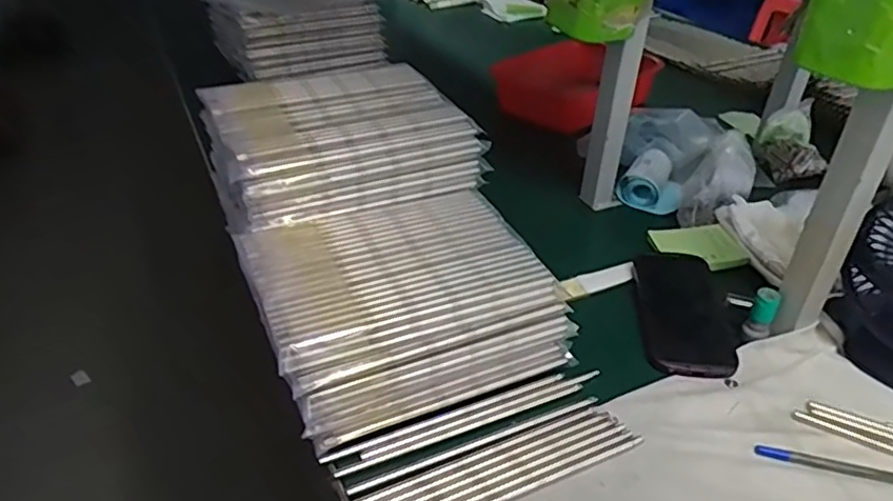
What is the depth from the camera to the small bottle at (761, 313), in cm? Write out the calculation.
Edges: (770, 287), (751, 340)
Actual size across the view ~ 5.4 cm
Apparent size = sqrt((770 - 751)**2 + (340 - 287)**2) = 56 px
Focal length ~ 640 px
Depth = focal length * actual size / apparent size = 640 * 5.4 / 56 = 61.7 cm
